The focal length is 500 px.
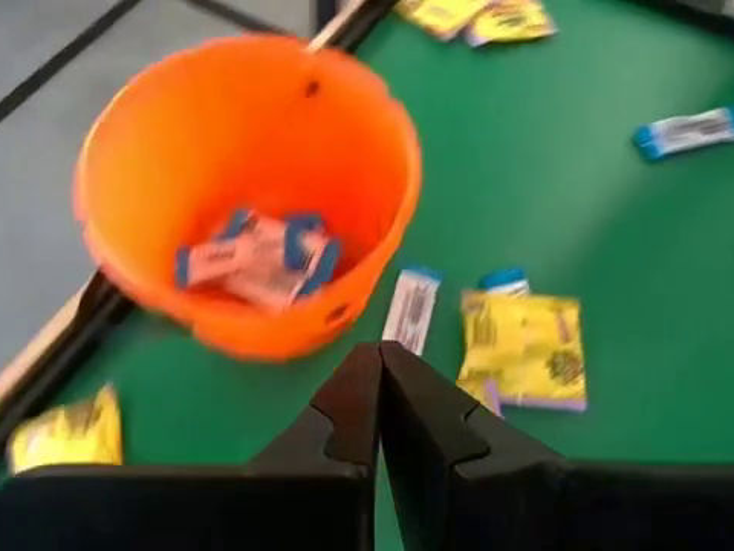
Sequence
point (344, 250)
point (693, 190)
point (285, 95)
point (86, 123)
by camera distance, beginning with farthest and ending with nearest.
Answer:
point (86, 123) > point (693, 190) > point (344, 250) > point (285, 95)

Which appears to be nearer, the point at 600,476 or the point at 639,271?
the point at 600,476

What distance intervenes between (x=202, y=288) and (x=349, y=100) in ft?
0.539

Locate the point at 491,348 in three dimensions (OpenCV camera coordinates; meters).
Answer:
(0.084, 0.049, 0.340)

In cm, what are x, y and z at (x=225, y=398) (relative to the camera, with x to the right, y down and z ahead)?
(-9.6, 8.4, 33.1)

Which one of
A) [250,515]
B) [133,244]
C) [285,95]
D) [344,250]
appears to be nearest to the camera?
[250,515]

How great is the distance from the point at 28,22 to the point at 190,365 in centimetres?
200.5

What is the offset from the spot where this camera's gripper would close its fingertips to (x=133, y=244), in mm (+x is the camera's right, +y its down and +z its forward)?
(-140, -39, 172)

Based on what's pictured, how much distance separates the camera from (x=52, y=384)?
1.054 ft

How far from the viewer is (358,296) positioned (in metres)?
0.266

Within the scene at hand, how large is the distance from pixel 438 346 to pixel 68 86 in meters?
1.743

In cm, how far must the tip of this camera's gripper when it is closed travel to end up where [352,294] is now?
13.7

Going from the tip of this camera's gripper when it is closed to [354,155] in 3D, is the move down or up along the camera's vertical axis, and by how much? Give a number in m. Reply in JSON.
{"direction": "up", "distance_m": 0.099}

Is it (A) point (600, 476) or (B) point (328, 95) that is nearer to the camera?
(A) point (600, 476)

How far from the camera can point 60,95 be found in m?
1.556

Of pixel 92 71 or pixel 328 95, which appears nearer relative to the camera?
pixel 328 95

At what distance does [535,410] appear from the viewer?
337mm

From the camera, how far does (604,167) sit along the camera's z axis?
1.396 feet

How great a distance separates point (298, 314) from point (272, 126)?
167 mm

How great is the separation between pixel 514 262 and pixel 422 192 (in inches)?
3.61

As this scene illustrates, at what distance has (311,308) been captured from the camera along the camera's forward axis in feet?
0.737

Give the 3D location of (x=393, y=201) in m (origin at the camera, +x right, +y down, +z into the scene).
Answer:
(0.015, -0.043, 0.293)

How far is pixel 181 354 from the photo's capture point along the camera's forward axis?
1.124 ft

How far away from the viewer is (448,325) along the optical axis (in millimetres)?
360

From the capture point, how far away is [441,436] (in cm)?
6.5

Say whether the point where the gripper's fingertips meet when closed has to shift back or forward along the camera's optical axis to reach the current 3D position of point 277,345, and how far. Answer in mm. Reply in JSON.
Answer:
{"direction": "forward", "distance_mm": 170}

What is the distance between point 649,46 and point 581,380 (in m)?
0.349
